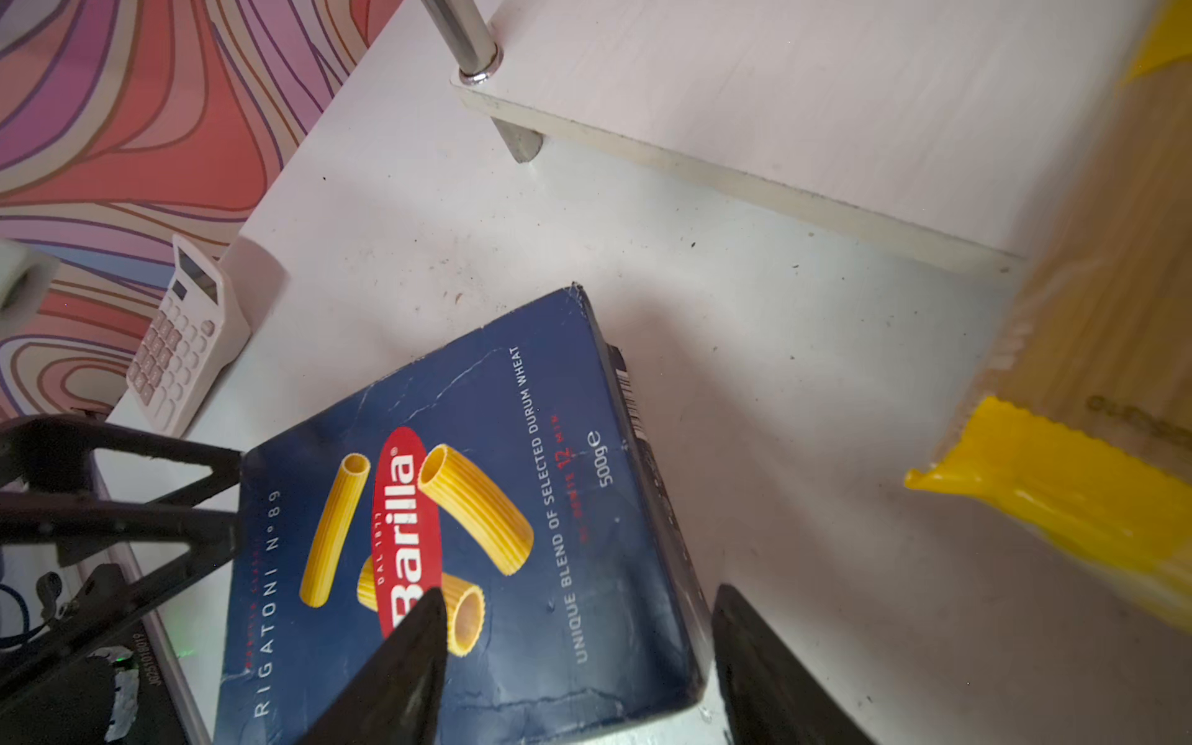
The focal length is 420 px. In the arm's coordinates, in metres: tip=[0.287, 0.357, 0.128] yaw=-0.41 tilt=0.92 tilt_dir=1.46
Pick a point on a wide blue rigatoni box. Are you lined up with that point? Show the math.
Wide blue rigatoni box: pixel (474, 479)
Spot straight below the gripper: (615, 593)
Gap right in the picture ~ -0.055 m
Gap up in the picture ~ 0.036 m
Picture right, in the arm's axes = (cos(yaw), sin(yaw)) = (cos(-0.41), sin(-0.41)) = (0.917, -0.399)
Picture up, in the arm's axes = (-sin(yaw), cos(yaw)) = (0.399, 0.917)
Move = gap right * picture right + gap up * picture up = -0.055 * (0.917, -0.399) + 0.036 * (0.399, 0.917) = (-0.036, 0.055) m
New position = tip + move = (0.287, 0.357) + (-0.036, 0.055) = (0.251, 0.412) m
Distance to move = sqrt((-0.036)**2 + 0.055**2) = 0.066 m
Lined up (within 0.02 m)? 0.066 >= 0.02, so no
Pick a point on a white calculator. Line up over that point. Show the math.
White calculator: pixel (196, 337)
Spot straight below the gripper: (615, 593)
Gap right in the picture ~ -0.364 m
Gap up in the picture ~ 0.170 m
Picture right, in the arm's axes = (cos(yaw), sin(yaw)) = (cos(-0.41), sin(-0.41)) = (0.917, -0.399)
Picture up, in the arm's axes = (-sin(yaw), cos(yaw)) = (0.399, 0.917)
Move = gap right * picture right + gap up * picture up = -0.364 * (0.917, -0.399) + 0.170 * (0.399, 0.917) = (-0.266, 0.301) m
New position = tip + move = (0.287, 0.357) + (-0.266, 0.301) = (0.021, 0.658) m
Distance to move = sqrt((-0.266)**2 + 0.301**2) = 0.402 m
Lined up before moving (within 0.02 m)? 0.402 >= 0.02, so no
